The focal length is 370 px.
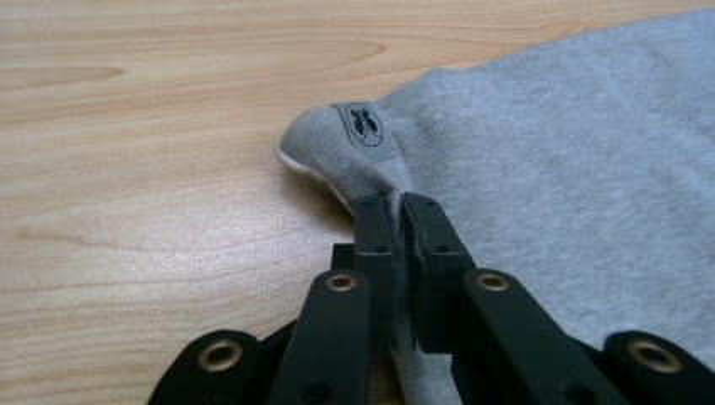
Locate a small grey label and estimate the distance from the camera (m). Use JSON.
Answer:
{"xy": [363, 127], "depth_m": 0.100}

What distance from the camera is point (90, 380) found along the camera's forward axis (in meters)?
0.090

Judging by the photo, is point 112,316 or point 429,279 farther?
point 112,316

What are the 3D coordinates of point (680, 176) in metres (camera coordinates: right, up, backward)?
(0.111, 0.009, -0.125)

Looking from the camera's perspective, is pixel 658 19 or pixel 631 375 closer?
pixel 631 375

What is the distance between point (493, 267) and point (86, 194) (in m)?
0.120

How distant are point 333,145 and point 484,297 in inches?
2.03

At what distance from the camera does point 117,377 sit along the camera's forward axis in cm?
9.1

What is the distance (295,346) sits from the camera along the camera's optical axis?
0.180 ft

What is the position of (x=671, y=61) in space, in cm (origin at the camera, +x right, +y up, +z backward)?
(14.3, 6.4, -16.5)

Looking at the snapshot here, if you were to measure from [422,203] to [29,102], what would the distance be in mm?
133

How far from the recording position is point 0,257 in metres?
0.100

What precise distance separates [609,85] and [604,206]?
7.2cm

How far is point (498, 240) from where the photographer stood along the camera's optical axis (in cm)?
10.0

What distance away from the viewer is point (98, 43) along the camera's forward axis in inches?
5.32

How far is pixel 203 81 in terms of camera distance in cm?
13.3

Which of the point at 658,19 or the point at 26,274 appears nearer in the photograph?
the point at 26,274

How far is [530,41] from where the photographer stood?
0.541 ft
